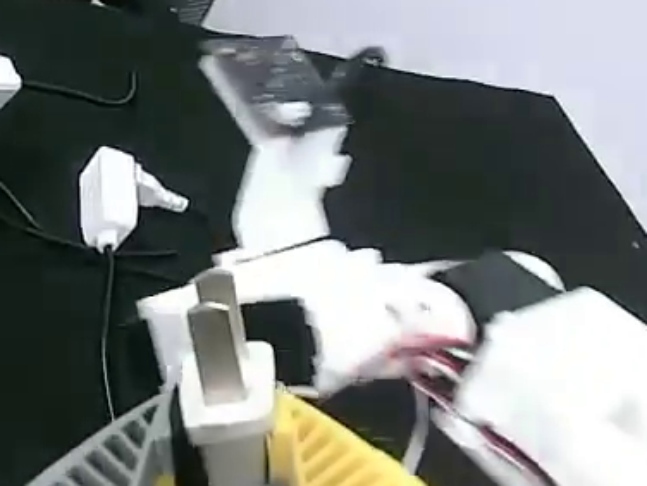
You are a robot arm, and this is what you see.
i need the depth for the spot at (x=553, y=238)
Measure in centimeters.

63.7 cm.

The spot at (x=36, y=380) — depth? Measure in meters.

0.337 m.

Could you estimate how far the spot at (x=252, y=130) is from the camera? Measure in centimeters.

23.6 cm.

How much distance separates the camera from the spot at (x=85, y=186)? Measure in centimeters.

40.2 cm.

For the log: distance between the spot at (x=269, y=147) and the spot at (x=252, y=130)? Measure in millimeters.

8 mm.

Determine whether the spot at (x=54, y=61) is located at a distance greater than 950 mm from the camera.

Nope.

